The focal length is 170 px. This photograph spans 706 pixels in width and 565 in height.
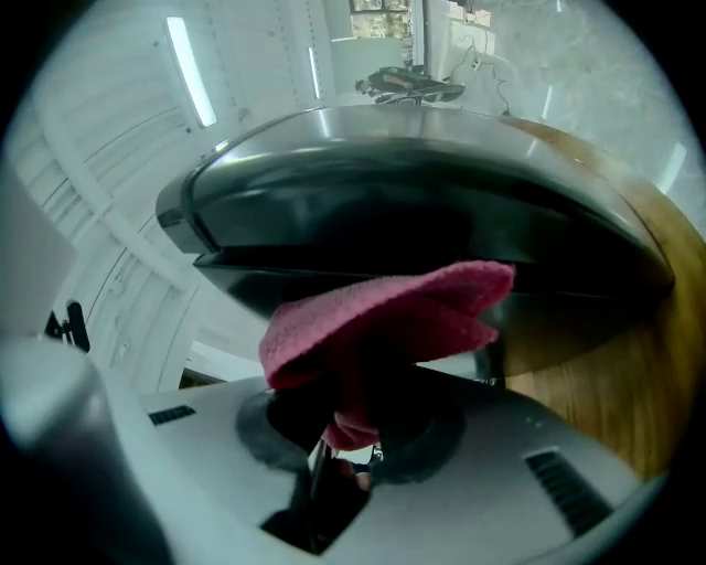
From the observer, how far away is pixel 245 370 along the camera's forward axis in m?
1.003

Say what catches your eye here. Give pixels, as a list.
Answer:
- fridge (419, 210)
- cloth (385, 316)
